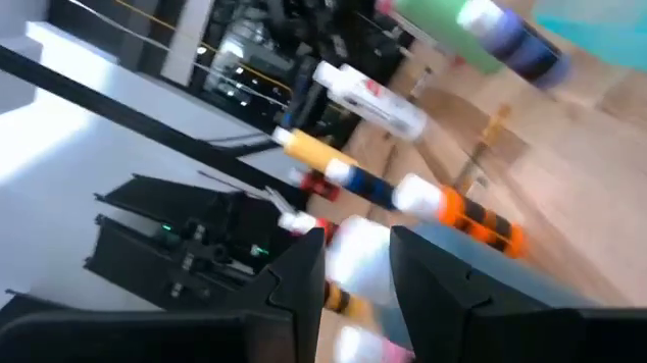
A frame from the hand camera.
- Does the spot at x=23, y=148 appear closer to the camera than the spot at x=115, y=258 in this picture? (Y/N)
- N
- is the spot at x=151, y=71 further away than 5 feet from cam
(Y/N)
- Y
- From where this photo was taken, how far away is the spot at x=156, y=26, in feet?
- 10.5 feet
- Say which is nearer to the lens: the spot at x=43, y=127 or the spot at x=166, y=63.
- the spot at x=43, y=127
- I need the actual distance from the spot at x=115, y=258 to the spot at x=23, y=148, not the on-screen one. Use feet.
- 4.9 feet
